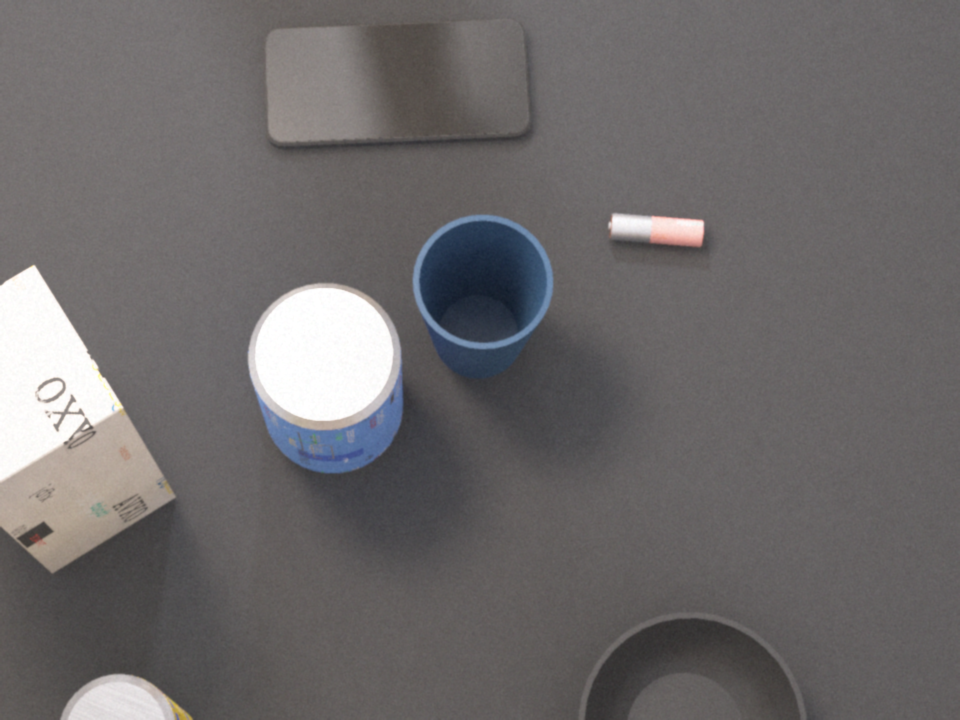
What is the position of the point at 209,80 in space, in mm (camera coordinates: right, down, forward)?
(-151, -156, 1159)

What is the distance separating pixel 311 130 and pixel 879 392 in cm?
34.1

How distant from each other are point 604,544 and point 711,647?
79 millimetres

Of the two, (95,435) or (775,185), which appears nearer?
(95,435)

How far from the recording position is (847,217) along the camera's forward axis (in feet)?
3.77

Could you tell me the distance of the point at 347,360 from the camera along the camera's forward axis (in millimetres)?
1006

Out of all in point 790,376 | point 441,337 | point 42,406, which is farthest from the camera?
point 790,376

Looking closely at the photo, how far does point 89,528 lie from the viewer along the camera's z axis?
3.442 feet

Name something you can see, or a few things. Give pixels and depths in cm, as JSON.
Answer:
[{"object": "cup", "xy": [482, 292], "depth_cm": 112.2}]

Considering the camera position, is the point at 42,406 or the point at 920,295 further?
the point at 920,295

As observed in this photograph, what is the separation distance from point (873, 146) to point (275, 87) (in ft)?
1.10

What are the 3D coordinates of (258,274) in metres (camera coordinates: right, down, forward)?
(-0.120, -0.046, 1.131)

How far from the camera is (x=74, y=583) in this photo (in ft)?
3.56

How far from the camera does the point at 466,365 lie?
1079 mm

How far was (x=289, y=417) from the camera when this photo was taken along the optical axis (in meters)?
1.00

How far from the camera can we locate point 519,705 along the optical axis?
107.5 cm

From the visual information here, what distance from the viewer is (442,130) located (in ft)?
3.76

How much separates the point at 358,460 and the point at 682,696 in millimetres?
207
